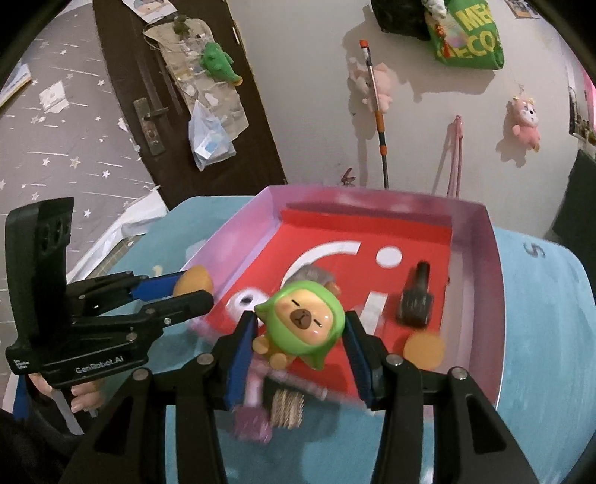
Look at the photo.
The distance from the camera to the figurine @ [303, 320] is 10.0 centimetres.
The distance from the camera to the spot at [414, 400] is 5.3 centimetres.
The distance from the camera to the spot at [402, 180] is 111.0 centimetres.
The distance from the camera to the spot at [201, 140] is 79.4 centimetres.
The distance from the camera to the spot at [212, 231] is 43.4 centimetres.
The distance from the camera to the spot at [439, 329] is 18.2 centimetres.
